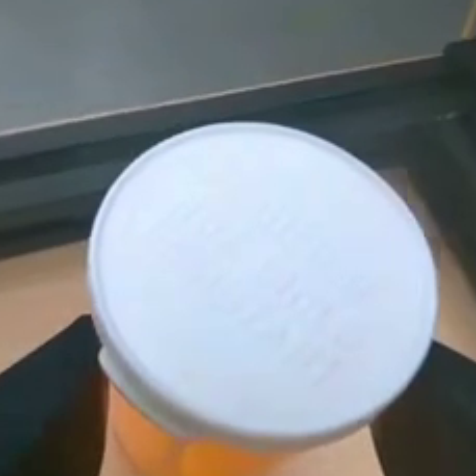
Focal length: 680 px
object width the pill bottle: 4 centimetres
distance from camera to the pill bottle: 8 centimetres
